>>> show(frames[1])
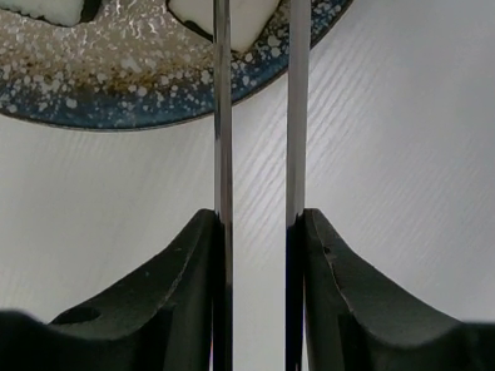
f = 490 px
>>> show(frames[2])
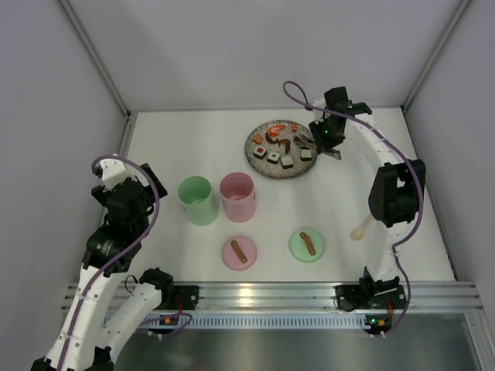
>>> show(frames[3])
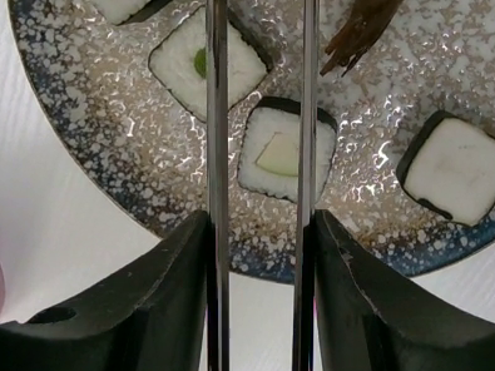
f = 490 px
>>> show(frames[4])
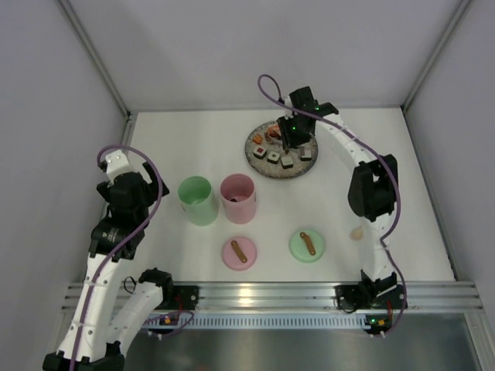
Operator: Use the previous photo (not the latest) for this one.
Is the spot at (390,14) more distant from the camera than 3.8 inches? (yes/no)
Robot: yes
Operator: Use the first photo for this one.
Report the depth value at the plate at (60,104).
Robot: 9.1 inches
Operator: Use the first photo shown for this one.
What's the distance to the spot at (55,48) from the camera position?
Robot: 8.9 inches
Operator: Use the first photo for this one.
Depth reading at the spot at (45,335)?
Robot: 1.5 inches
